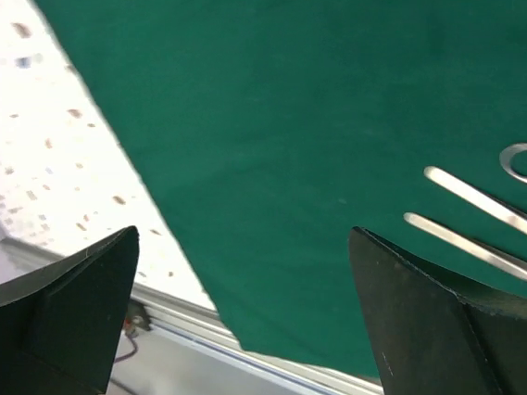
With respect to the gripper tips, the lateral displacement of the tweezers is 16.2 cm to the right.
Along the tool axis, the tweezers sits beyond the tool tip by 5.6 cm.
